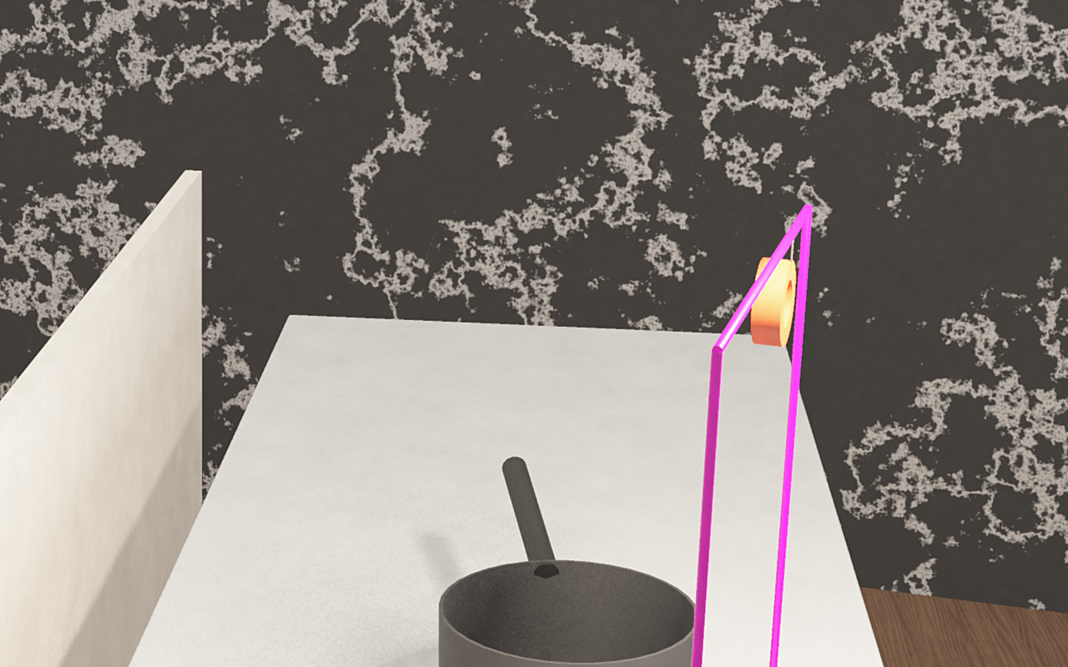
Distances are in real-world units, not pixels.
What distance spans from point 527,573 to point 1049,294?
8.355 feet

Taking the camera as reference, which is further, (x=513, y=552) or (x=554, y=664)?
(x=513, y=552)

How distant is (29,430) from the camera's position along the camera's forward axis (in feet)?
6.458

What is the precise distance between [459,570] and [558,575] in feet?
0.936

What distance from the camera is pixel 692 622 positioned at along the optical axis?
1.737 m

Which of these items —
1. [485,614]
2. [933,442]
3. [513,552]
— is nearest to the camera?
[485,614]

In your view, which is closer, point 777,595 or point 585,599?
point 777,595

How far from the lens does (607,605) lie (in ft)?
5.965

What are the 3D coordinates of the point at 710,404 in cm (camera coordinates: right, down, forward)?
(9.4, 3.8, 119.3)

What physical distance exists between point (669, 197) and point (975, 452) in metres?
0.756

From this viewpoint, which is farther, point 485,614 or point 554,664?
point 485,614

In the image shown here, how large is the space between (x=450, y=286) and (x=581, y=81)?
493mm

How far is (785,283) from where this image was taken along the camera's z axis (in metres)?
1.446

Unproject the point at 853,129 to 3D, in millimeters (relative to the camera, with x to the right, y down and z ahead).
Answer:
(592, -377, 4162)

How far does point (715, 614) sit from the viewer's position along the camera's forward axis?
6.608 ft

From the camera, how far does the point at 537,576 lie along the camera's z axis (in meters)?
1.815

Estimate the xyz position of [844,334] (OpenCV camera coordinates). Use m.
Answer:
(0.590, 0.002, 4.270)

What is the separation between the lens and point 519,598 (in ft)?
5.954

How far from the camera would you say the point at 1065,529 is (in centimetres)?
426.8

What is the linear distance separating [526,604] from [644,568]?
1.026 ft

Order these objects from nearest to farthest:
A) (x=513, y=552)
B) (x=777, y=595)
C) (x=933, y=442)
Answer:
(x=777, y=595), (x=513, y=552), (x=933, y=442)

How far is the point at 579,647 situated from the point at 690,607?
0.130 m

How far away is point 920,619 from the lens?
425.8cm
